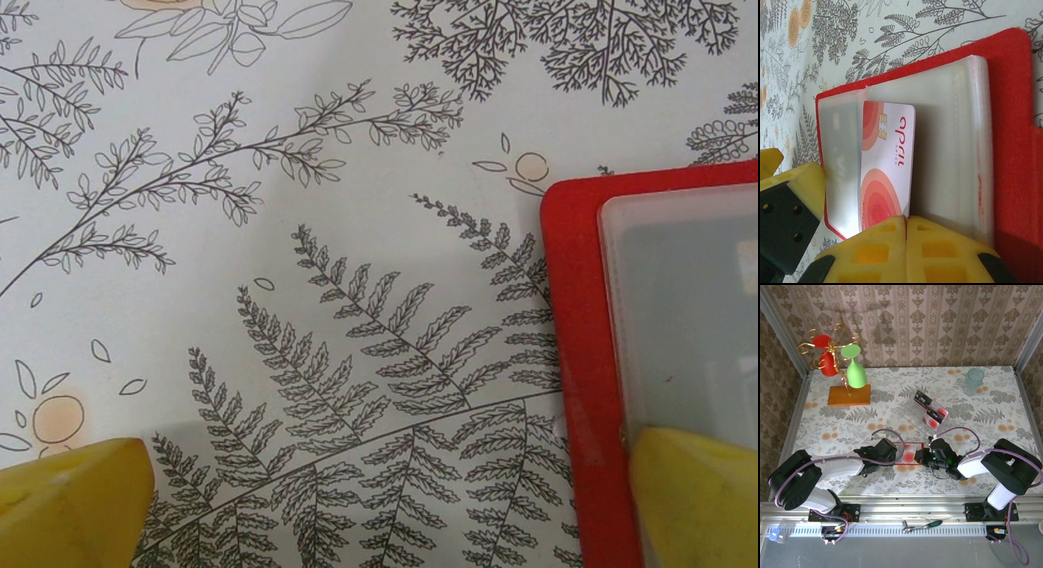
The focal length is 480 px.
Looking at this photo, what's the depth of the floral desk at (228, 244)? Answer in a sentence.
Answer: In camera coordinates, the floral desk at (228, 244) has a depth of 116 mm.
Give the 3D distance separating the floral desk at (228, 244) and the point at (471, 293). Answer in a sentence.
Answer: Taking depth into account, the floral desk at (228, 244) and the point at (471, 293) are 59 mm apart.
Find the depth of the point at (471, 293). Answer in a sentence.
Answer: Measured from the camera, the point at (471, 293) is 108 mm away.
Which one is less deep in the scene, the point at (575, 332) or the point at (68, 24)? Answer in a sentence.
Answer: Comparing the point at (575, 332) and the point at (68, 24), the smaller distance from the camera belongs to the point at (575, 332).
